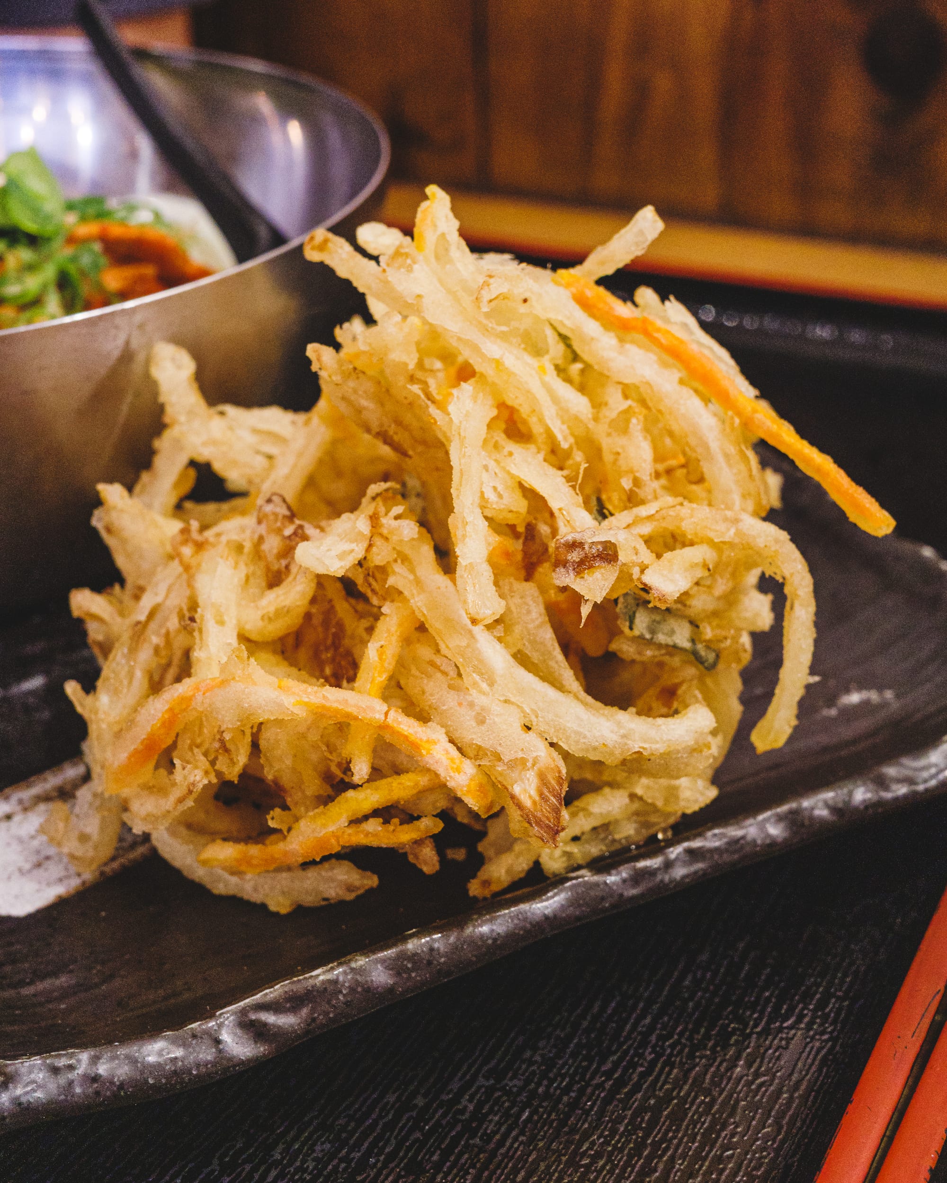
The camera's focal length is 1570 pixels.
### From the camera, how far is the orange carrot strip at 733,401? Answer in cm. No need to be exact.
Around 22 cm.

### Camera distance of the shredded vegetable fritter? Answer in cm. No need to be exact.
Maybe 21 cm.

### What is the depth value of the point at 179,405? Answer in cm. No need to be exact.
Estimated at 25 cm.

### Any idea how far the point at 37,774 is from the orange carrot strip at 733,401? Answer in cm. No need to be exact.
They're about 12 cm apart.

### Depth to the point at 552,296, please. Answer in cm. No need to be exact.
Maybe 23 cm.

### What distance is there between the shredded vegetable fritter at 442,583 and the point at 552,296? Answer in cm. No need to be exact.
About 5 cm, straight-line.

